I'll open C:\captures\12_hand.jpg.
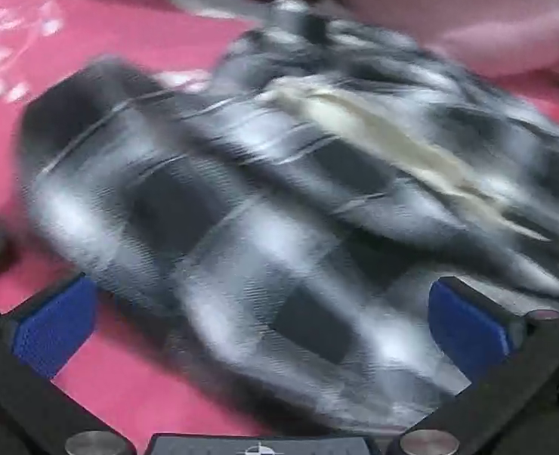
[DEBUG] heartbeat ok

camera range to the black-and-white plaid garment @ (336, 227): 217 millimeters.
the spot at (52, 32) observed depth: 344 millimeters.
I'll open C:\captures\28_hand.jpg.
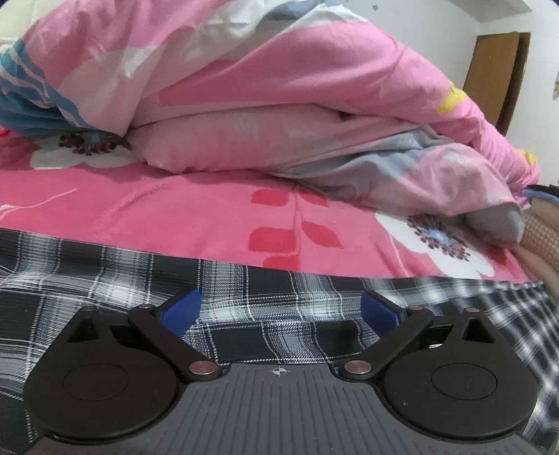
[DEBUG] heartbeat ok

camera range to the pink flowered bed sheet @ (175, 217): 228 millimeters.
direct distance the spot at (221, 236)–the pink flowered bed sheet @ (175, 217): 49 millimeters.
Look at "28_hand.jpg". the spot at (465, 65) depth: 1746 millimeters.
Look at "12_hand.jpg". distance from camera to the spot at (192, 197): 199 millimeters.
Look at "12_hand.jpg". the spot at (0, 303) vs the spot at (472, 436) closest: The spot at (472, 436).
